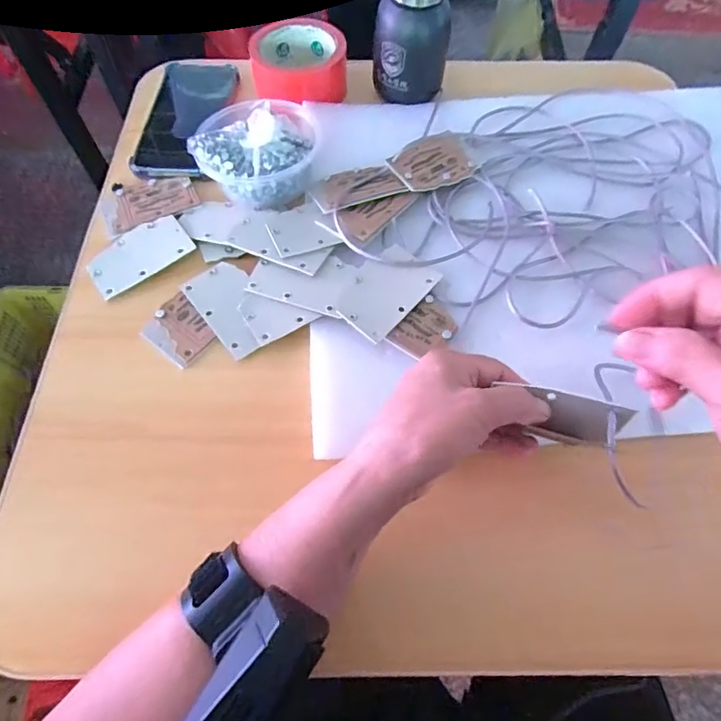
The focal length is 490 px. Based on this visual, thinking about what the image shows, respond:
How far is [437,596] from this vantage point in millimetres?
310

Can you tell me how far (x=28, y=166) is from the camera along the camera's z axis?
1552mm

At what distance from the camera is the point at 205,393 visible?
36.8 centimetres

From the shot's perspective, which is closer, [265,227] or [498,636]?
[498,636]

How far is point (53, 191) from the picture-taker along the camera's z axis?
5.305 ft

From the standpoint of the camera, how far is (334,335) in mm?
374

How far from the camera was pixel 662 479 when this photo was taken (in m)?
0.319

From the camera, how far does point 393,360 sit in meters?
0.366

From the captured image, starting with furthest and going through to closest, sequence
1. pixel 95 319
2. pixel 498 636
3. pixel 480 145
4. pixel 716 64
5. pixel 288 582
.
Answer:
1. pixel 716 64
2. pixel 480 145
3. pixel 95 319
4. pixel 498 636
5. pixel 288 582

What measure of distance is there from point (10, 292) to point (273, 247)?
2.791 feet

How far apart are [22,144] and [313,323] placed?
5.414 feet

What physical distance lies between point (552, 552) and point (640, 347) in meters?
0.162

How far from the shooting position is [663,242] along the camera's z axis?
419mm

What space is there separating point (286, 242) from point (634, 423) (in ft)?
0.957

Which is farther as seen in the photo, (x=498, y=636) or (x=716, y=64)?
(x=716, y=64)

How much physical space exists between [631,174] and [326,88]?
1.014 feet

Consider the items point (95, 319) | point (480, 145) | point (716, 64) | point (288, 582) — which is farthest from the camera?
point (716, 64)

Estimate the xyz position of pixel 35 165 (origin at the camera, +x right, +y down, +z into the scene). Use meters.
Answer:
(-1.037, -0.623, 1.568)

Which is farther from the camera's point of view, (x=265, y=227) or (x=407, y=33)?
(x=407, y=33)

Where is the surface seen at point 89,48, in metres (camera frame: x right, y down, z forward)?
(-0.447, -0.516, 0.811)

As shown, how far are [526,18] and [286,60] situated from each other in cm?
60.9

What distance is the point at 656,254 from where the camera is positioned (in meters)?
0.409

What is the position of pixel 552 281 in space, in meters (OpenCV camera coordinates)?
(0.157, -0.065, 0.401)
